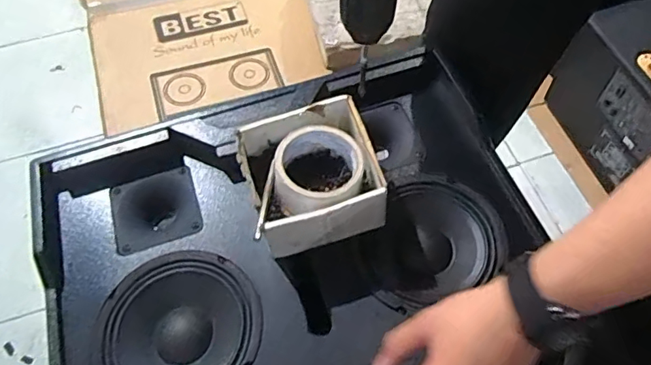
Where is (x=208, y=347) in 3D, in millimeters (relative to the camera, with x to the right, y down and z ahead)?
(-115, 163, 528)

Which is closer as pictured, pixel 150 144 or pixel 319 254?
pixel 319 254

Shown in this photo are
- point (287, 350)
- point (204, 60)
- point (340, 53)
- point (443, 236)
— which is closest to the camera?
point (287, 350)

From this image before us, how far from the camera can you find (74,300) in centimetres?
53.4

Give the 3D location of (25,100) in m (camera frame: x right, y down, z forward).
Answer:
(-0.753, -0.206, 1.321)

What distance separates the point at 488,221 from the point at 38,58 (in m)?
1.319

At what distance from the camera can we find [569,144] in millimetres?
1146

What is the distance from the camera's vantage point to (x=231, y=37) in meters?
1.383

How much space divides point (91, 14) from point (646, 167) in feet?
4.767

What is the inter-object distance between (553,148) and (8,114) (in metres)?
1.303

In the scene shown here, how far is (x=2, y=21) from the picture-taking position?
1.479 m

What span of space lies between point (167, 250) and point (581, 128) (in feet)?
3.012

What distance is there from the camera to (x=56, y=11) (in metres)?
1.497

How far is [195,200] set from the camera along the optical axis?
1.961ft

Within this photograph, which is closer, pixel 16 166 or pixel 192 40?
pixel 16 166

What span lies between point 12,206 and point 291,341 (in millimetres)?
933

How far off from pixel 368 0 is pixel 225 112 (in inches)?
12.53

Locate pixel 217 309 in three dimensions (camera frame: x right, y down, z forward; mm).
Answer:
(-109, 129, 540)

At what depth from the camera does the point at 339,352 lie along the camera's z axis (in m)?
0.505

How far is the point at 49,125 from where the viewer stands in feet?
4.143

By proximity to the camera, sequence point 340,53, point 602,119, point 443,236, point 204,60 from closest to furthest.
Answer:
point 443,236, point 602,119, point 340,53, point 204,60

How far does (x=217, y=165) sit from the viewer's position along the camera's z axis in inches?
24.19

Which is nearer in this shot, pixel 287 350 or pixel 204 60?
pixel 287 350
